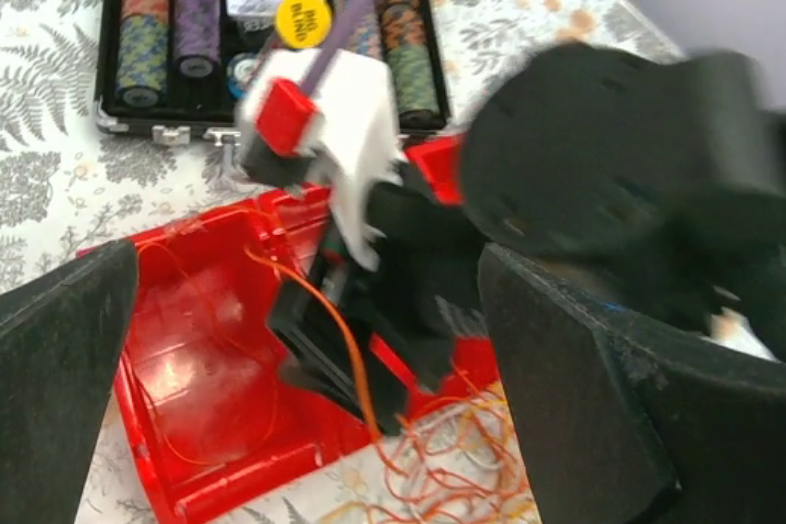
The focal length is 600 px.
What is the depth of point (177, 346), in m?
0.428
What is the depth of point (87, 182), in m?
0.465
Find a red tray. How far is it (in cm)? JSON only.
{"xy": [220, 435], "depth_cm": 41.0}
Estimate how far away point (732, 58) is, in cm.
13.4
